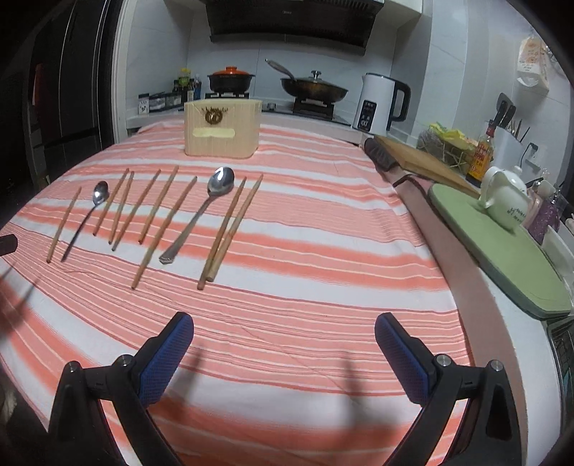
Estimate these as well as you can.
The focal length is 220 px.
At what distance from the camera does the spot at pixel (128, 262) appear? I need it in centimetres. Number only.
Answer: 18.9
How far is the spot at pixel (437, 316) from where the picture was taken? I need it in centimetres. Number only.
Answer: 17.4
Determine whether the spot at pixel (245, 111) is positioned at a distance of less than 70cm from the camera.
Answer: yes
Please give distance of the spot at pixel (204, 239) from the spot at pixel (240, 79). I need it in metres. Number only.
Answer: 0.984
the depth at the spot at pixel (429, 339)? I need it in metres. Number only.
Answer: 0.156
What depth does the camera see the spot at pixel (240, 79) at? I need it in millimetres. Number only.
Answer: 805
